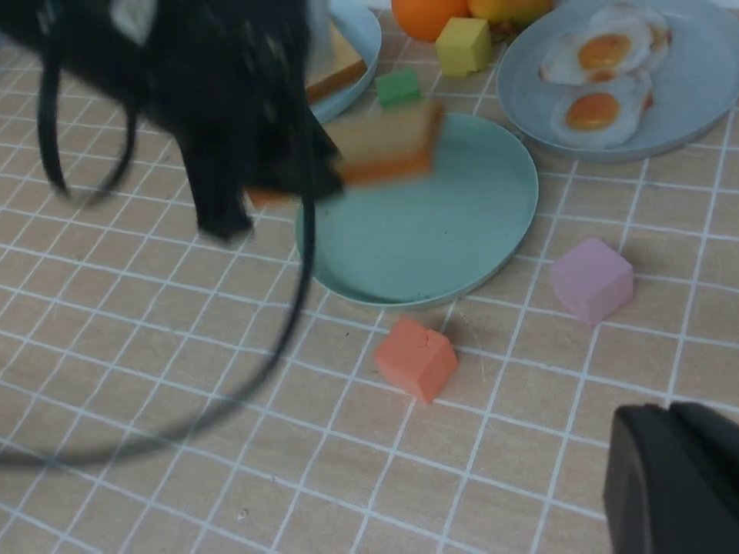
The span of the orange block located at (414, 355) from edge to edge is 4.7 cm.
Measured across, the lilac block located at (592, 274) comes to 4.6 cm.
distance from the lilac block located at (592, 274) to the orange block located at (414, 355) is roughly 11.9 cm
